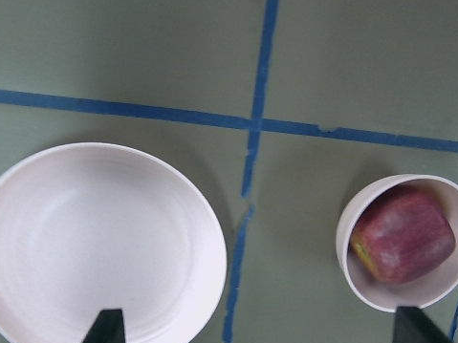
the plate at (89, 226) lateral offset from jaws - 12.8 centimetres left
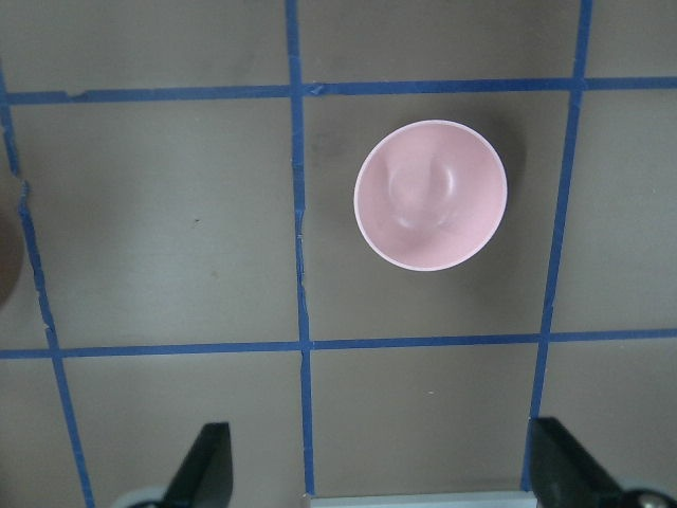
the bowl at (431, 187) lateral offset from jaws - 6.5 centimetres right
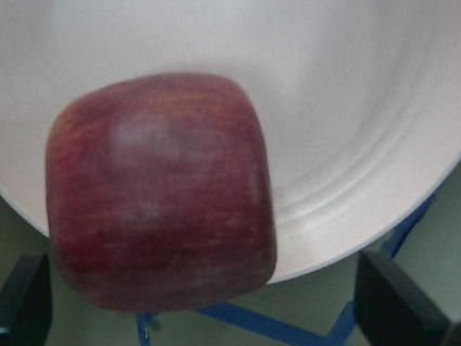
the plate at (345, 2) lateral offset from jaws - 5.5 centimetres right
